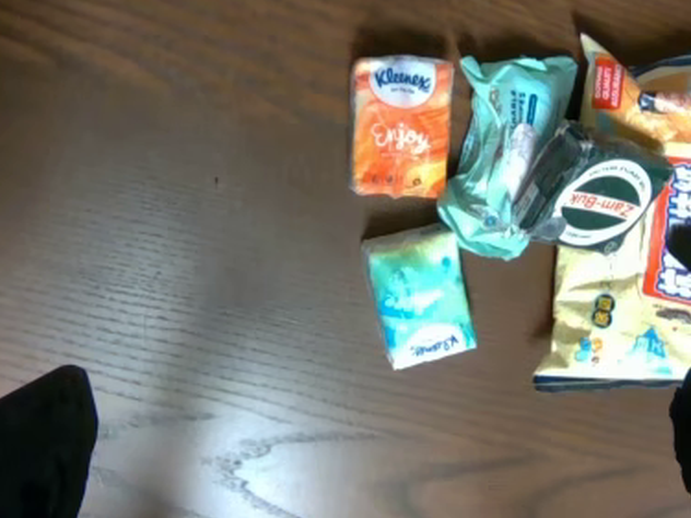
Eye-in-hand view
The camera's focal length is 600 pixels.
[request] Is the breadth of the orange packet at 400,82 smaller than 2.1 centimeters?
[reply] no
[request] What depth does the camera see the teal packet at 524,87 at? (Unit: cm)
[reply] About 32.6 centimeters from the camera.
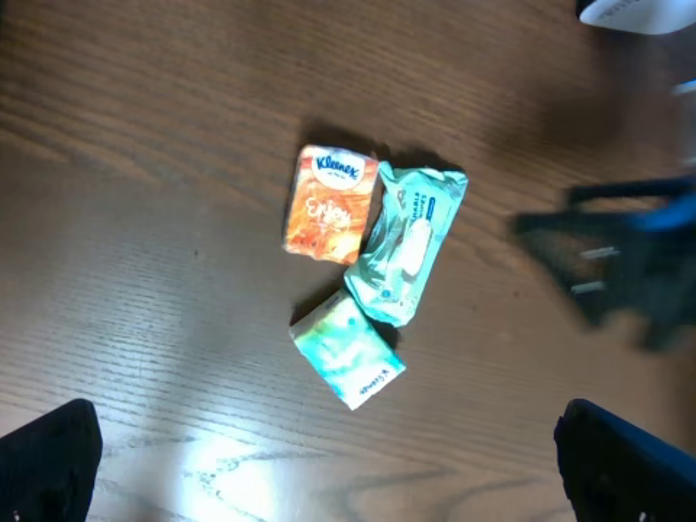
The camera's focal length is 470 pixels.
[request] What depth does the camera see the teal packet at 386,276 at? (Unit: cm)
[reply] About 32.8 centimeters from the camera.
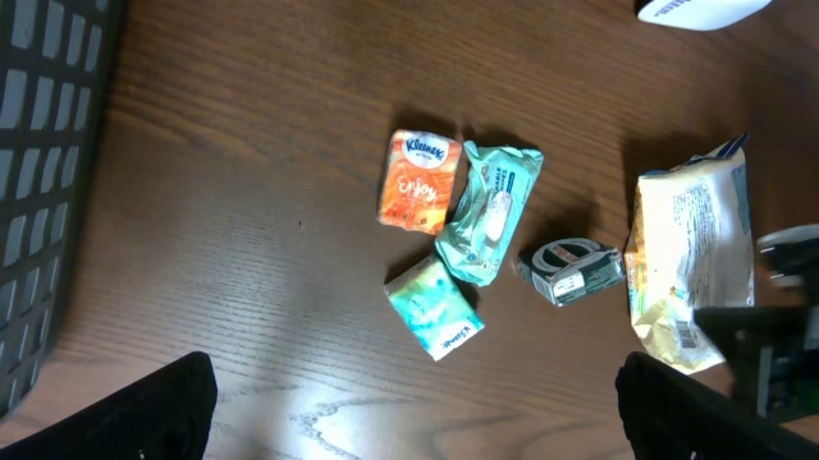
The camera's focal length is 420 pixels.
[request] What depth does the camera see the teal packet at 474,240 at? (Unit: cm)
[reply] About 32.8 centimeters from the camera.
